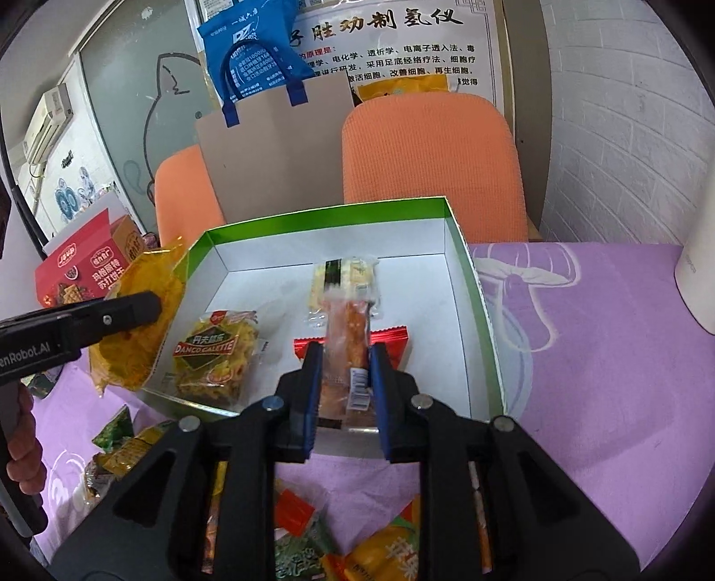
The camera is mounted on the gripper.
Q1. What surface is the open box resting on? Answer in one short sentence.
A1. It is resting on a table covered with a purple cloth.

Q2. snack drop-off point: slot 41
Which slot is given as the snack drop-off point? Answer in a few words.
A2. Slot 41

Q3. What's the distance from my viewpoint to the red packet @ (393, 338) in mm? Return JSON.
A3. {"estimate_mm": 189}

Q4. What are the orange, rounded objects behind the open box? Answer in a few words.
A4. The backs of chairs

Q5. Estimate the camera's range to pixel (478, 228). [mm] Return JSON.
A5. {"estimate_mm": 495}

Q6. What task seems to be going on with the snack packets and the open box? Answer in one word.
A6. Packing

